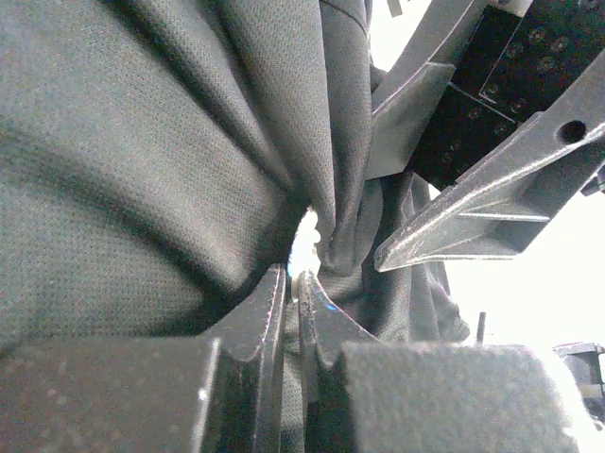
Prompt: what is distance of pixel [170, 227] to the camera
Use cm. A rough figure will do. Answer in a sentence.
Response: Pixel [170, 227] lies at roughly 10 centimetres from the camera.

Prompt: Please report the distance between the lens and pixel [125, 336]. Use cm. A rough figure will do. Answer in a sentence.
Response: The camera is separated from pixel [125, 336] by 10 centimetres.

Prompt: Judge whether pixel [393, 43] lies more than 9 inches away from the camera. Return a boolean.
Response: true

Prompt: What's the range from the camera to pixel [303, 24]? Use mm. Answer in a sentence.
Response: From the lens, pixel [303, 24] is about 128 millimetres away.

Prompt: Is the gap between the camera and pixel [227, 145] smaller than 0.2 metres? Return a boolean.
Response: true

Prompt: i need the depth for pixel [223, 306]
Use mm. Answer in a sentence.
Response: The depth of pixel [223, 306] is 125 millimetres.

